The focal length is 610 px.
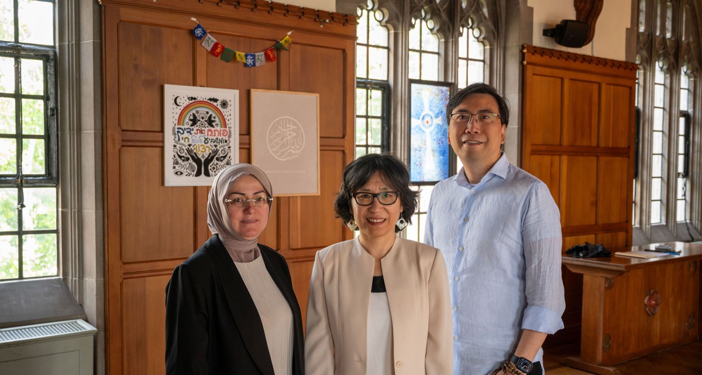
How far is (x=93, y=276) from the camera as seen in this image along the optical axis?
371 centimetres

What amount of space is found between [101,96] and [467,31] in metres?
3.43

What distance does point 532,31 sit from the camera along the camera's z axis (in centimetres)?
581

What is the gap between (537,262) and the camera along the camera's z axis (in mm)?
2014

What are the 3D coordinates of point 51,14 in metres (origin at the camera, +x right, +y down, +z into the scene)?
(-1.87, -1.08, 3.82)

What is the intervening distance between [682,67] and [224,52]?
21.2 feet

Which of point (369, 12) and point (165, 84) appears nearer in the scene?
point (165, 84)

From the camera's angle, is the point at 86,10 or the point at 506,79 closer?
the point at 86,10

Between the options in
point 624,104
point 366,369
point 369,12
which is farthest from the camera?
point 624,104

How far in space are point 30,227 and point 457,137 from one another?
292cm

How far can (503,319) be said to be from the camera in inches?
81.7

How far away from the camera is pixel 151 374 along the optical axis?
3.89 m

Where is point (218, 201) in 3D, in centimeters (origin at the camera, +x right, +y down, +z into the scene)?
(-44, 5, 205)

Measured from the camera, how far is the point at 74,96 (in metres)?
3.72

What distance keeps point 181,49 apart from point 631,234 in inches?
207

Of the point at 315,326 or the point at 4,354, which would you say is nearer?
the point at 315,326

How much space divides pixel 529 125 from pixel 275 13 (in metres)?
2.73

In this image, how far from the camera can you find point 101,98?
3.67m

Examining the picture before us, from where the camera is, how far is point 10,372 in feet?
10.7

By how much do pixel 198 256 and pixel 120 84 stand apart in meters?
2.13

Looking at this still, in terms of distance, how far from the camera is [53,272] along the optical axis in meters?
3.88

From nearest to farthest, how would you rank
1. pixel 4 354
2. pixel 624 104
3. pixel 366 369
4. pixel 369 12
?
pixel 366 369 < pixel 4 354 < pixel 369 12 < pixel 624 104

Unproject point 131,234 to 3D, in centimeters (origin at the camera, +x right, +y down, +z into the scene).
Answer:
(-136, 29, 380)
